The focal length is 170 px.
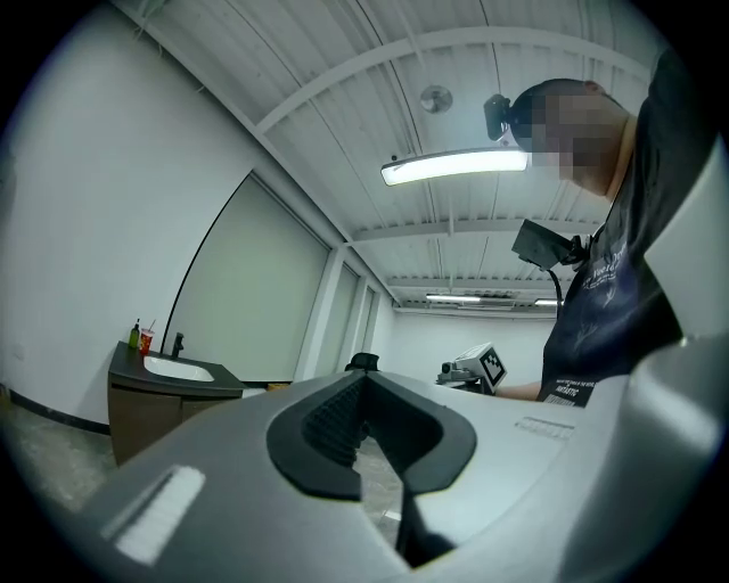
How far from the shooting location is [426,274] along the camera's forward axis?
333.9cm

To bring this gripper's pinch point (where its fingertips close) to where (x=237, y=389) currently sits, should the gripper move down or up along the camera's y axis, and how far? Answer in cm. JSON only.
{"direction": "down", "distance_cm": 55.2}

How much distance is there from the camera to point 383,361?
4.018 m

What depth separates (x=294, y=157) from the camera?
1.426 m

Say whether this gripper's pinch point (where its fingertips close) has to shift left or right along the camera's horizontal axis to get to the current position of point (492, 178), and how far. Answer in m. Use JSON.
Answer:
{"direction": "right", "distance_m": 1.229}

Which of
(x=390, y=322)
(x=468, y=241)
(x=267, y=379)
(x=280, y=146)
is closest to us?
(x=280, y=146)

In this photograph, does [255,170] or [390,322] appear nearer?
[255,170]

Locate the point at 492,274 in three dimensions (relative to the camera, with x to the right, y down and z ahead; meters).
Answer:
(2.382, -0.257, 2.730)

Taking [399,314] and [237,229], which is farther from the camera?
[399,314]

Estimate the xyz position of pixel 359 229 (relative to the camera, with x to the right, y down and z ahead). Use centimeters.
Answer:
(-5.6, -89.5, 250.1)

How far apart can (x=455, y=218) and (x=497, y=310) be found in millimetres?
2866

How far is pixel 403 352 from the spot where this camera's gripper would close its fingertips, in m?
4.442

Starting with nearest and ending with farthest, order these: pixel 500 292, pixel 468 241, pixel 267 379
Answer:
pixel 267 379 → pixel 468 241 → pixel 500 292

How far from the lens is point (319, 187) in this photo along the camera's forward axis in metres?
1.782

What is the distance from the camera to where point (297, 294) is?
2.037m

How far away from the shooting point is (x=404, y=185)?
5.375ft

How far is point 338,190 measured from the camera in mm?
1885

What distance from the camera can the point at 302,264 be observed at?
6.881 ft

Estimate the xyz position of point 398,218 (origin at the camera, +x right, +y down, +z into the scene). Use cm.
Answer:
(45.4, -92.4, 212.2)

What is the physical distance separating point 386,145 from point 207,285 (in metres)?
1.958

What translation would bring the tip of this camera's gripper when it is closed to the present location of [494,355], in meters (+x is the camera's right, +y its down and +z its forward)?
(0.213, 0.059, 0.127)

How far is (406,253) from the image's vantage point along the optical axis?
110.36 inches

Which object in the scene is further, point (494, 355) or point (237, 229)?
point (237, 229)

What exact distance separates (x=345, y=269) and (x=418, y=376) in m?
3.029

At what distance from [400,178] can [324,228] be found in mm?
1238

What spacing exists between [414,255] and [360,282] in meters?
1.118

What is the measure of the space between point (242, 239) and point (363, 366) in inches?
66.83
